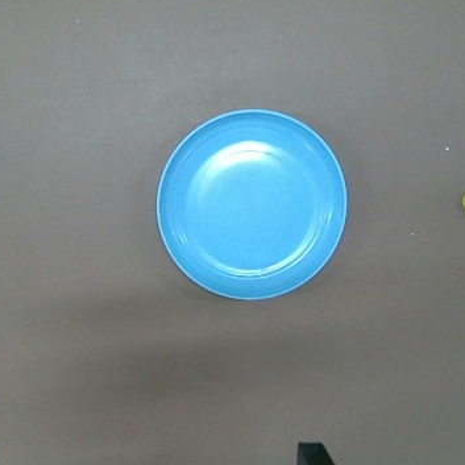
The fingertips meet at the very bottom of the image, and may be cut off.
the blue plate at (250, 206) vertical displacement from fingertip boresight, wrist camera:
9 centimeters up
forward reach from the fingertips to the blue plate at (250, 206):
39 centimeters
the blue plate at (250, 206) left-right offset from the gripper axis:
8 centimeters to the right
